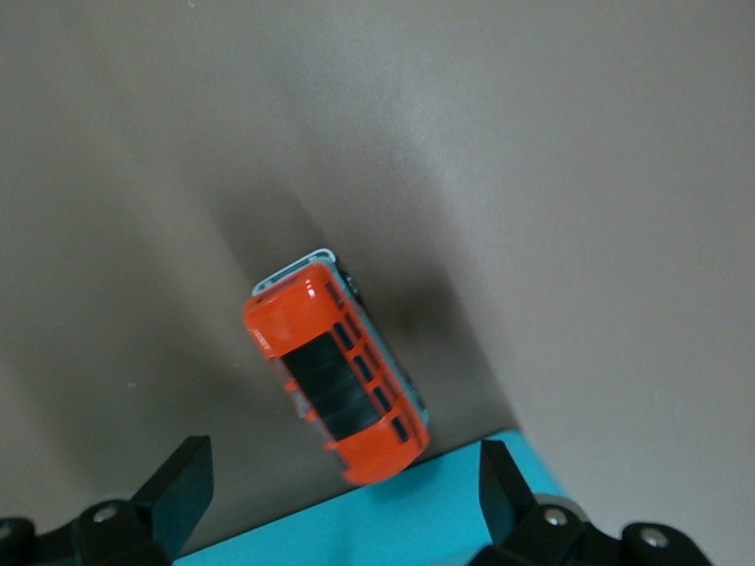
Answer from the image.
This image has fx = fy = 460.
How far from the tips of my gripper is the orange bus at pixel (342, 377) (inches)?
Right now, the orange bus at pixel (342, 377) is 2.1 in from the gripper tips.
